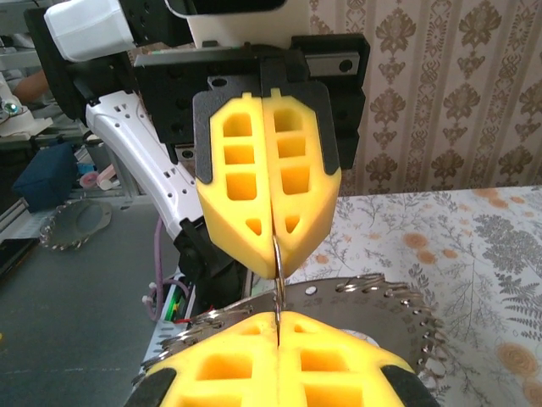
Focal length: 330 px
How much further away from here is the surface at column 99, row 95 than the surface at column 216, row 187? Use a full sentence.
Compared with the surface at column 216, row 187, the surface at column 99, row 95 is farther from the lens by 293 millimetres.
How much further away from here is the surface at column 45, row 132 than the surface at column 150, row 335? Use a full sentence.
Compared with the surface at column 150, row 335, the surface at column 45, row 132 is farther from the lens by 674 millimetres.
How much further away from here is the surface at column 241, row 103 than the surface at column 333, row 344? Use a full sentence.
Compared with the surface at column 333, row 344, the surface at column 241, row 103 is farther from the lens by 53 millimetres.
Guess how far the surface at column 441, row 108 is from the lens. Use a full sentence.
The distance between the lens and the surface at column 441, row 108 is 647 millimetres.
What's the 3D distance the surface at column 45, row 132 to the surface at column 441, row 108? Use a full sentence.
A straight line from the surface at column 45, row 132 to the surface at column 441, row 108 would be 1216 millimetres long.
